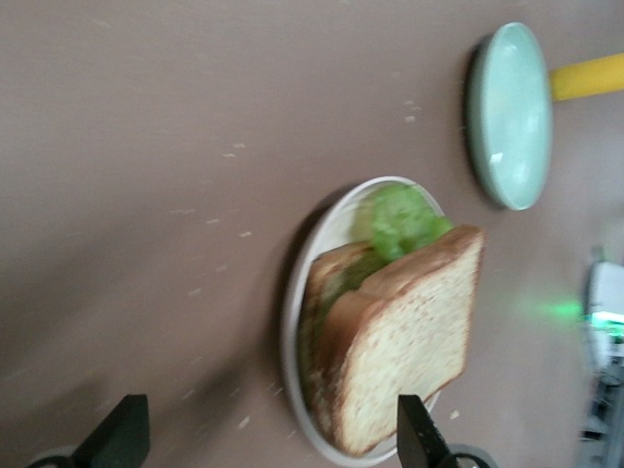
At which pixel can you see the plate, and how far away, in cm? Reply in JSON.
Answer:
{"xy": [297, 305], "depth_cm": 24.3}

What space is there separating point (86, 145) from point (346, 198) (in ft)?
0.502

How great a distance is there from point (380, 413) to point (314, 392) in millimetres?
43

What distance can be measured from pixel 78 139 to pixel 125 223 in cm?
4.1

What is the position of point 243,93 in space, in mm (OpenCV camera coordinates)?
(-39, -80, 241)

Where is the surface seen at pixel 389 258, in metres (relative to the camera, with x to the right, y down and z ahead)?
(0.052, 0.017, 0.286)

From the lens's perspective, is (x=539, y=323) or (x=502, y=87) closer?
(x=502, y=87)

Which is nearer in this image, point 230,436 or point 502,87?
point 230,436

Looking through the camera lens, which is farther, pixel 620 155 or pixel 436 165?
pixel 620 155

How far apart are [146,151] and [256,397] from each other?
152 mm

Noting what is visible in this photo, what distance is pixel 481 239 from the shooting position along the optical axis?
0.938 ft

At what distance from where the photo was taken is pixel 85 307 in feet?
0.589

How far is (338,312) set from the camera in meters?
0.219

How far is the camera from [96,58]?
0.601ft

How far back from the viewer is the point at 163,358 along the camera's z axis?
206 mm

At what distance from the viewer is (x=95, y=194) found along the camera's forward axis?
0.183m

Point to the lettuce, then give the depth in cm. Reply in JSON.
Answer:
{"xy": [401, 221], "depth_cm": 29.7}

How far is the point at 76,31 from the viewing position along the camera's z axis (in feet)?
0.582

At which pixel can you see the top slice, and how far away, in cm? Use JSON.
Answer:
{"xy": [411, 343], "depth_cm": 24.7}

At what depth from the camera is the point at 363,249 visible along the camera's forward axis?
287 mm
